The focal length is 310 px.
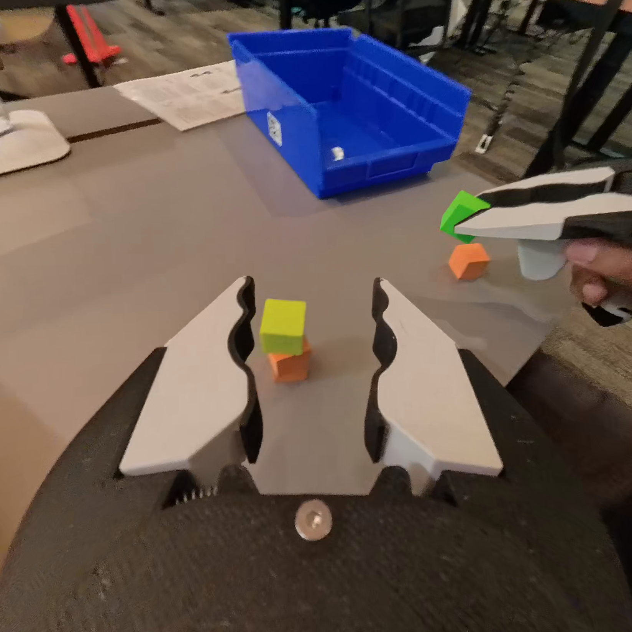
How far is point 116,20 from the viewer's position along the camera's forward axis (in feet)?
9.635

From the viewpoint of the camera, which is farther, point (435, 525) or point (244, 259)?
point (244, 259)

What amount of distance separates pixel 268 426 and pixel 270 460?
2.3cm

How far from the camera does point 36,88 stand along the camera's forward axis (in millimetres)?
1954

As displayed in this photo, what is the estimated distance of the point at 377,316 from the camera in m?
0.128

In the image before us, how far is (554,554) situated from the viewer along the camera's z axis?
0.050 metres

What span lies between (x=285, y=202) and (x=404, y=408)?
35.4cm

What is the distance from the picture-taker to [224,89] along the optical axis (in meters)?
0.565

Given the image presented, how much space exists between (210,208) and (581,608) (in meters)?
0.399

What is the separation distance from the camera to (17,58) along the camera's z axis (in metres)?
2.221

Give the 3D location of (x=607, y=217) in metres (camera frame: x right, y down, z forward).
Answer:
(0.169, -0.057, 0.176)

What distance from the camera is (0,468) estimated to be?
0.200 m

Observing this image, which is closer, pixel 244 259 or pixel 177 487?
pixel 177 487

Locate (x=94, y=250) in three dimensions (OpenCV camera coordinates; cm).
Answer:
(-22.5, -6.7, 31.4)

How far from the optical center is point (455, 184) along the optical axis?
0.434 m

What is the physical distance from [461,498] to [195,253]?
0.320 metres

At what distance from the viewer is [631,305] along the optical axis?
0.754 feet

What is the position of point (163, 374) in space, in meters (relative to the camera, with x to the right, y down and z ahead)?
(-0.041, 0.015, 0.083)

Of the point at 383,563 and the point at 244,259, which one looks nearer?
the point at 383,563

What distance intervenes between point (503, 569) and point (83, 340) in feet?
0.994

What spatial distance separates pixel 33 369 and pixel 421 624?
30.3 cm
